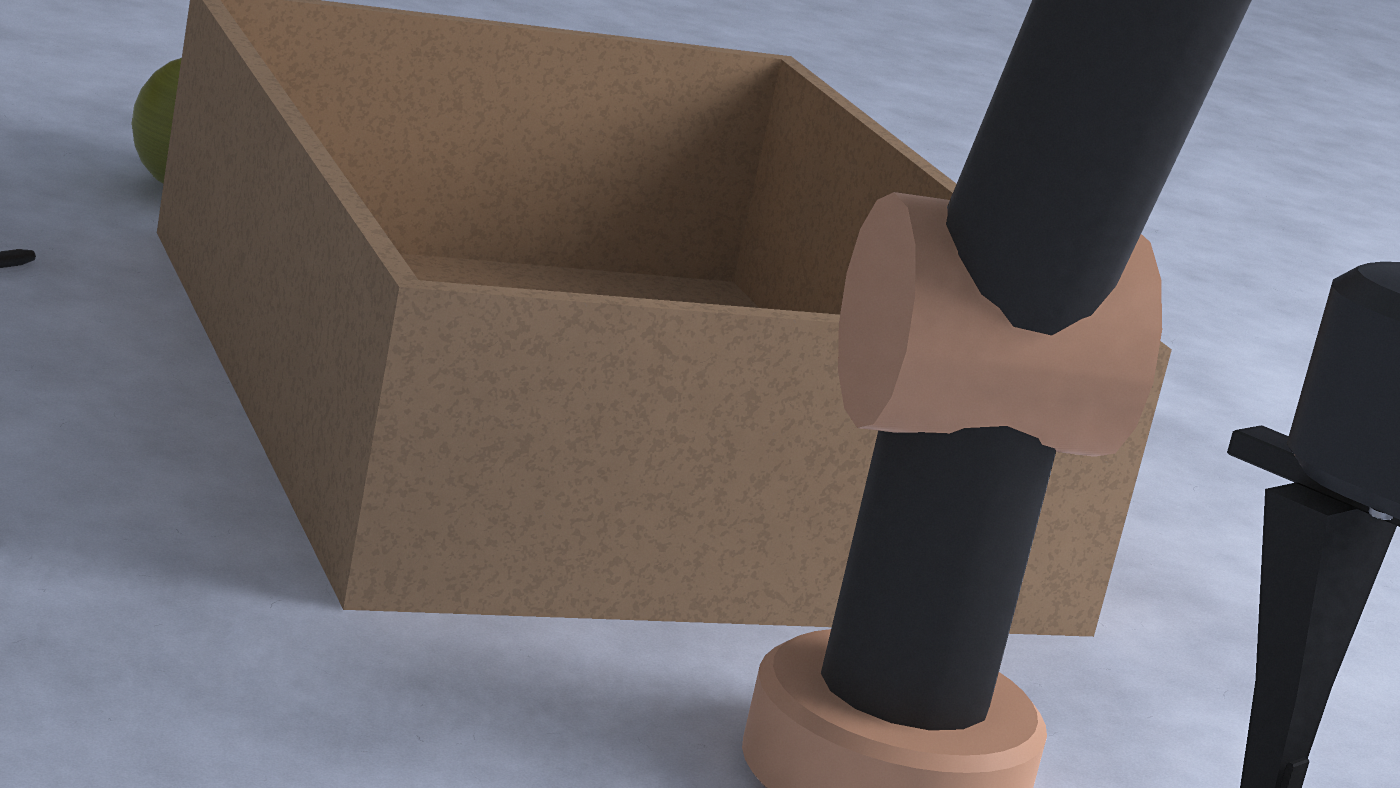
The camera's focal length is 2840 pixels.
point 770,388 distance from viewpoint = 101.2 cm
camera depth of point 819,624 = 105.7 cm
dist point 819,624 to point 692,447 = 9.4 cm
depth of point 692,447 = 101.0 cm
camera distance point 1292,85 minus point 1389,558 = 99.2 cm
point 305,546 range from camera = 103.2 cm
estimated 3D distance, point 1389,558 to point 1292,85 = 105.4 cm
